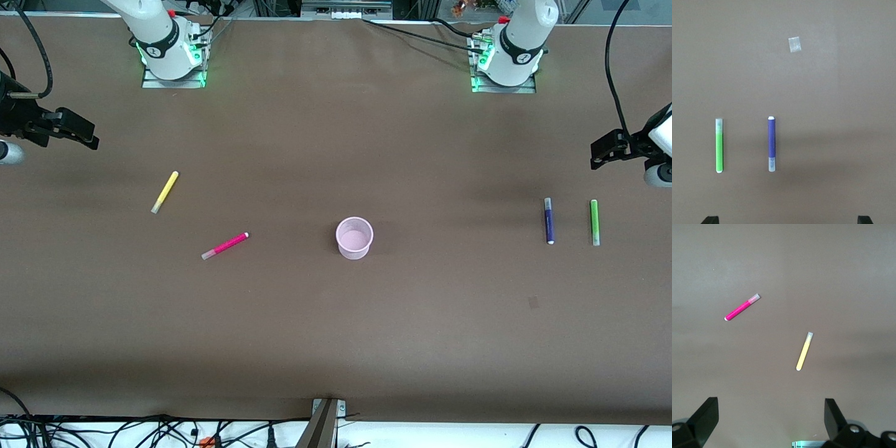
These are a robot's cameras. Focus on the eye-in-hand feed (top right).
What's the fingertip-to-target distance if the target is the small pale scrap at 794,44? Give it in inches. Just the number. 17.0
